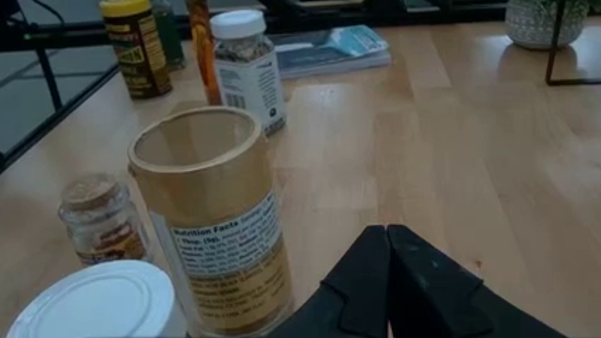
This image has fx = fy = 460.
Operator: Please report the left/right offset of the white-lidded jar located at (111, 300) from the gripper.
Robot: left 7.6 cm
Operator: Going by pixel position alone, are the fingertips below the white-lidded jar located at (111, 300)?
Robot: no
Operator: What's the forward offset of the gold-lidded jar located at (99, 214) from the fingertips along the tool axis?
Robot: 14.2 cm
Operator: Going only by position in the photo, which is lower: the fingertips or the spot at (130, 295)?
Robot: the spot at (130, 295)
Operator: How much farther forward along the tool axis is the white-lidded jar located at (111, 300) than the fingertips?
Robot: 1.1 cm
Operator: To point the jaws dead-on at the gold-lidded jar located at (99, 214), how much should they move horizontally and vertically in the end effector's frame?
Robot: left 15.2 cm, then down 6.4 cm
